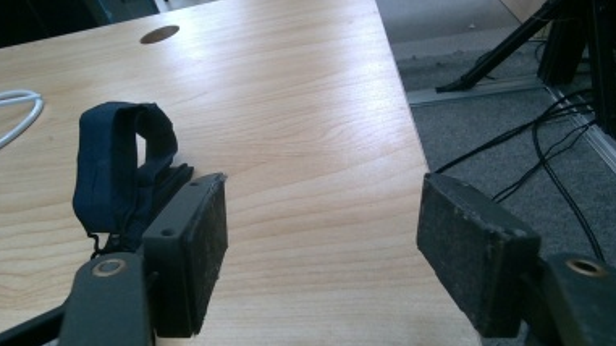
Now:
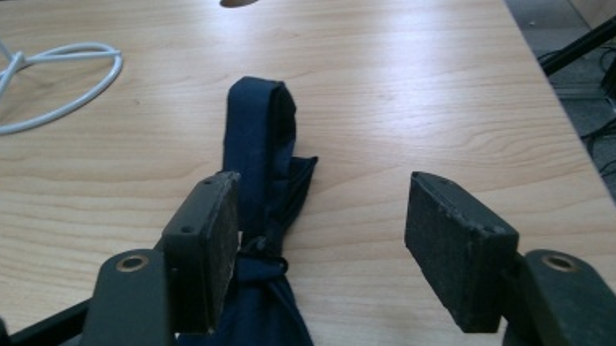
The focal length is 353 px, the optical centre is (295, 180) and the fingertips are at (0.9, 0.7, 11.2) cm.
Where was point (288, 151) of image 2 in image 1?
[165, 161]
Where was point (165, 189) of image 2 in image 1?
[63, 212]
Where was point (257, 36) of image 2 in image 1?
[167, 66]
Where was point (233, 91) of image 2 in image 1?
[86, 115]
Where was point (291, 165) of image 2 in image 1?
[159, 173]
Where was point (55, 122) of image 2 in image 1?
out of view
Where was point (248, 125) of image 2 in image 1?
[97, 141]
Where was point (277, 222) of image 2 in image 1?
[144, 222]
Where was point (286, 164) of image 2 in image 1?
[156, 172]
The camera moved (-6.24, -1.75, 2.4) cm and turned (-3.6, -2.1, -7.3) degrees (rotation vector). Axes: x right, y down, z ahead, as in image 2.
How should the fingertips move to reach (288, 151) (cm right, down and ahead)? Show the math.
Same point in image 1: (165, 161)
Lens distortion: small
Corrected for the turn = (165, 161) rotated by (3.6, 2.1, 7.3) degrees = (183, 124)
Disparity in x = 183 − 288 = -105 px
Pixels from centre = 183 − 295 = -112 px
Depth = (focal length × move right − pixels from centre × move ahead) ÷ disparity = (353 × (-6.24) − (-112) × 2.4) ÷ (-105) = (-2202.72 − (-268.8)) ÷ (-105) = -1933.92 ÷ (-105) = 18.4 cm
Right of the camera = (x − centre x) × depth ÷ focal length = (288 − 295) × 18.4 ÷ 353 = -0.4 cm
Down from the camera = (y − centre y) × depth ÷ focal length = (151 − 180) × 18.4 ÷ 353 = -1.5 cm
Offset = (right, down, depth) − fingertips = (-0.4, -1.5, 18.4) − (0.9, 0.7, 11.2) = (-1.3, -2.2, 7.2) cm
Between the fingers? no
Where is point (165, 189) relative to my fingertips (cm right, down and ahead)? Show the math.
Same point in image 1: (63, 212)
Lens distortion: small
Corrected for the turn = (63, 212) rotated by (3.6, 2.1, 7.3) degrees = (81, 161)
Disparity in x = 81 − 165 = -84 px
Pixels from centre = 81 − 295 = -214 px
Depth = (focal length × move right − pixels from centre × move ahead) ÷ disparity = (353 × (-6.24) − (-214) × 2.4) ÷ (-84) = (-2202.72 − (-513.6)) ÷ (-84) = -1689.12 ÷ (-84) = 20.1 cm
Right of the camera = (x − centre x) × depth ÷ focal length = (165 − 295) × 20.1 ÷ 353 = -7.4 cm
Down from the camera = (y − centre y) × depth ÷ focal length = (189 − 180) × 20.1 ÷ 353 = 0.5 cm
Offset = (right, down, depth) − fingertips = (-7.4, 0.5, 20.1) − (0.9, 0.7, 11.2) = (-8.3, -0.2, 8.9) cm
Between the fingers? no
